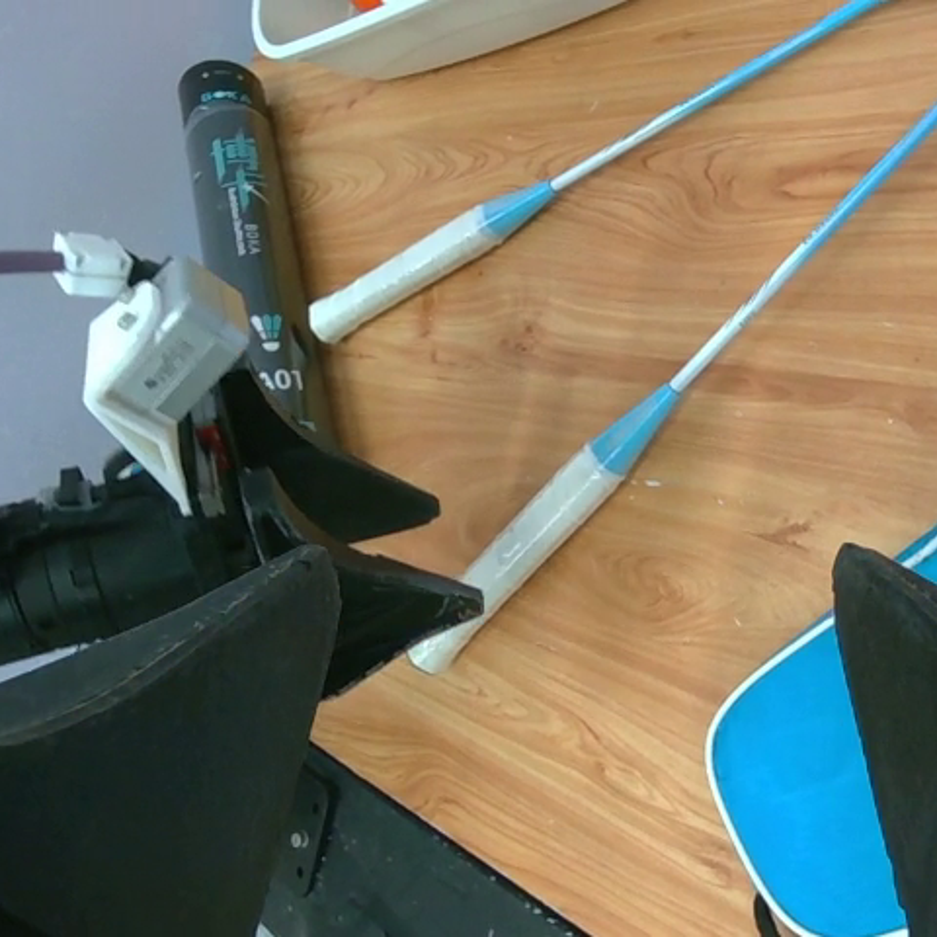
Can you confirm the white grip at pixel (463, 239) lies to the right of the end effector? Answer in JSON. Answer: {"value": false}
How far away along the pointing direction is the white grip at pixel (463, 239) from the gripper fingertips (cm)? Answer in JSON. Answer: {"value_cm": 32.9}
